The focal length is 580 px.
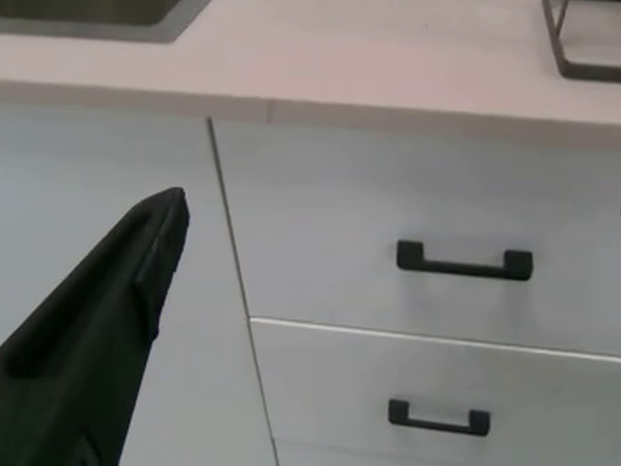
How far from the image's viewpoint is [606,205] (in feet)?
1.158

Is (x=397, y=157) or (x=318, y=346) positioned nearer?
(x=397, y=157)

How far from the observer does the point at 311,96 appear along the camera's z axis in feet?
1.099

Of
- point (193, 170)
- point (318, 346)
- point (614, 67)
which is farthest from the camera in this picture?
point (318, 346)

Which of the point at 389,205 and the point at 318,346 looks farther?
the point at 318,346

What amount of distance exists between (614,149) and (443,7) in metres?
0.184

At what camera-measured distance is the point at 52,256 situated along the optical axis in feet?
1.688

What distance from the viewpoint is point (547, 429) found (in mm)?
535

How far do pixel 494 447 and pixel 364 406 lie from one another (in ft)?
0.478

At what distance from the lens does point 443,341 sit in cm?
48.2

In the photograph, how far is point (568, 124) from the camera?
30.5 centimetres

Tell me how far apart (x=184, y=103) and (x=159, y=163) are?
67 millimetres

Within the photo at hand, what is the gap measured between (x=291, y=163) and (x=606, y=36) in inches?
9.06

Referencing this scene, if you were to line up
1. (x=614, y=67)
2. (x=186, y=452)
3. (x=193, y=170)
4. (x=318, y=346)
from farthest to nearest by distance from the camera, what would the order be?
(x=186, y=452)
(x=318, y=346)
(x=193, y=170)
(x=614, y=67)

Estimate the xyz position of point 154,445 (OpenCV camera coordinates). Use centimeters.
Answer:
(-19.0, 26.2, 72.6)

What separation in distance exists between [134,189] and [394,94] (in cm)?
20.8

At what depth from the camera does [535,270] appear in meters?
0.404

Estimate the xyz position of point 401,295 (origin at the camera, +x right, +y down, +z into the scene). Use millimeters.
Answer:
(72, 50, 455)

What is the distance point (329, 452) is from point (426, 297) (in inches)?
11.43

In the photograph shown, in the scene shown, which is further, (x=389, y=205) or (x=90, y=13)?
(x=90, y=13)

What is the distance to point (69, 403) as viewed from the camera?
0.265 feet

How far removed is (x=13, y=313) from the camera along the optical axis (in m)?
0.591

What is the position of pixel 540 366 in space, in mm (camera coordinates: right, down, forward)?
(196, 114, 475)
